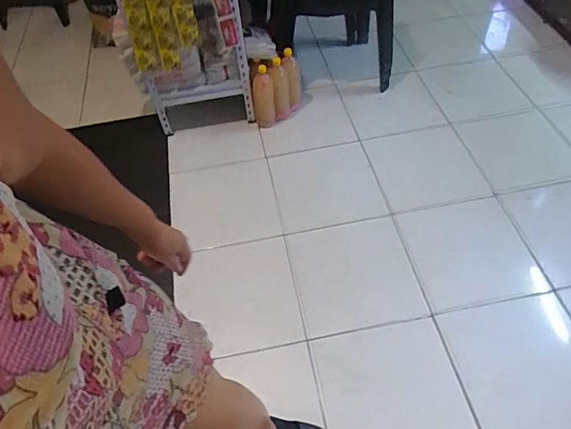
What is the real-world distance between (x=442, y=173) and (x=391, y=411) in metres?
0.988

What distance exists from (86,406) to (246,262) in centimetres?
116.5

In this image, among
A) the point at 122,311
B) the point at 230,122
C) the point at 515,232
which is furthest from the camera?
the point at 230,122

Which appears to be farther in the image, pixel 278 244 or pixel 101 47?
pixel 101 47

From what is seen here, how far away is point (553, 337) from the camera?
1.294m

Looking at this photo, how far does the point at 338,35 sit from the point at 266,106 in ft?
1.752

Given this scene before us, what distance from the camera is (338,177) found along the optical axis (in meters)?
1.754

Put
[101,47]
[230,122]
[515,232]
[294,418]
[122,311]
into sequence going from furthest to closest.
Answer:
[101,47], [230,122], [515,232], [294,418], [122,311]

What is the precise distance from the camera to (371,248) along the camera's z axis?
59.92 inches

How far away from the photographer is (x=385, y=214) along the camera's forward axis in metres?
1.610

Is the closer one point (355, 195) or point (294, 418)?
point (294, 418)

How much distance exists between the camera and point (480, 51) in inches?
88.22

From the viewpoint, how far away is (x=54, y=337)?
0.246 metres

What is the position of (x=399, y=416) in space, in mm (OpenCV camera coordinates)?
(309, 550, 1210)

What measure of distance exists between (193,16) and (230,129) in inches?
19.55

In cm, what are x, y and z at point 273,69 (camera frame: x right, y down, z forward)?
(-4.6, -56.3, 172.1)

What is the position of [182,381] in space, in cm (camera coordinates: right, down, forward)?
(-13.1, 21.4, 56.8)

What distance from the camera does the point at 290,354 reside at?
4.301ft

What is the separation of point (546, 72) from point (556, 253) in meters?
0.928

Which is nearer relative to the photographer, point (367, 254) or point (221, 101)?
point (367, 254)

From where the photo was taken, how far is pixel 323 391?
4.114 ft

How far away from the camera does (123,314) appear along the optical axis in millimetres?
461

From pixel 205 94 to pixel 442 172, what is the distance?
1003 millimetres
